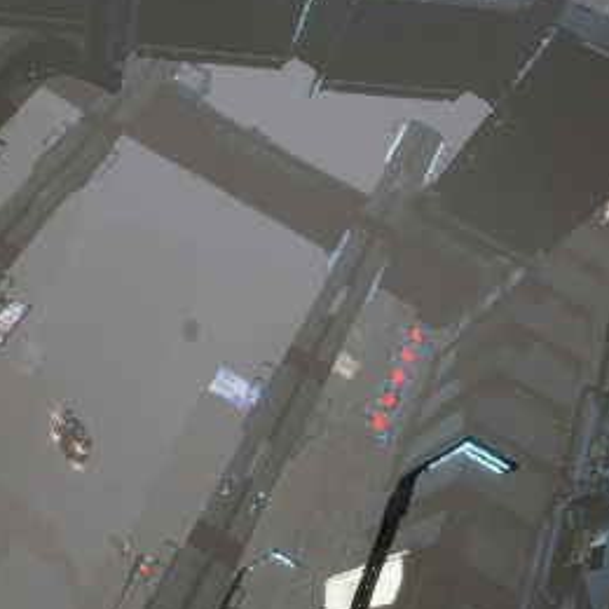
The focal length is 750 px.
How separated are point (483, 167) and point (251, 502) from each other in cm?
1709

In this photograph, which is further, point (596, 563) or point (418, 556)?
point (418, 556)

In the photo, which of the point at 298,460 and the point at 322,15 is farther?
the point at 298,460

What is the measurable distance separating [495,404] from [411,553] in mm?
7984

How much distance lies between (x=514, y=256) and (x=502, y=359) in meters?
5.62

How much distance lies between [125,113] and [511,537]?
90.4ft

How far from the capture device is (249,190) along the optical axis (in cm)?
4507

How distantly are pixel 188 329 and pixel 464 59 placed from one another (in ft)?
178

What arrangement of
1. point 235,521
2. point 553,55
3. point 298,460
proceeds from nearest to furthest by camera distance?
point 553,55 → point 235,521 → point 298,460

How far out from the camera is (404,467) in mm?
43406

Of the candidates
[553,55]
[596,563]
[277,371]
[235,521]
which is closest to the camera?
[596,563]

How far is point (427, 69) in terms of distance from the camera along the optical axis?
28.1 meters

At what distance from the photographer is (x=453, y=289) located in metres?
43.5

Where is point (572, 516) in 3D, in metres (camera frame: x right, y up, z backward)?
(7.38, -5.77, -23.19)

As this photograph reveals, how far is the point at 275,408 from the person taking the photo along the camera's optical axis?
34593mm

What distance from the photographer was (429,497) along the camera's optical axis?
37783 mm

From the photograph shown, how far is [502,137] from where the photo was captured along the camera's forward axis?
3035 centimetres

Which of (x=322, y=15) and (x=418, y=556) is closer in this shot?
(x=322, y=15)

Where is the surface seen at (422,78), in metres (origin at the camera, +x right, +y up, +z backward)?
(4.44, 8.77, -28.58)

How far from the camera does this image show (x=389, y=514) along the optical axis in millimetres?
8898

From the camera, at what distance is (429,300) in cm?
4529

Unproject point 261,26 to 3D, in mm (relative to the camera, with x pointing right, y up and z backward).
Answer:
(-1601, 10112, -26107)

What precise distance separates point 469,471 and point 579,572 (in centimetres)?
1372
